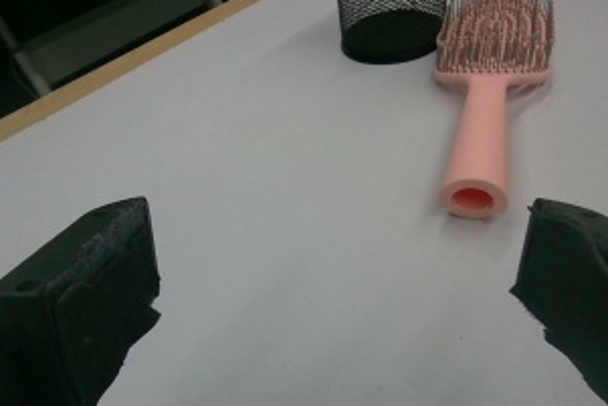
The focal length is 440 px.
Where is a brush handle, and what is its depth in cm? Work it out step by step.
Position in the image: (473, 192)
Edge pixels: (454, 145), (506, 146)
Size in the image = sqrt((506 - 454)^2 + (146 - 145)^2) = 52 px
Real size: about 2.5 cm
Distance from the camera = focal length * real size / size in the image = 440 * 2.5 / 52 = 21.2 cm
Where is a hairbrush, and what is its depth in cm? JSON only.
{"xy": [495, 39], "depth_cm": 27.4}
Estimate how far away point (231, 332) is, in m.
0.194
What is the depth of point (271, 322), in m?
0.194
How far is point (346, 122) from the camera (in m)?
0.290
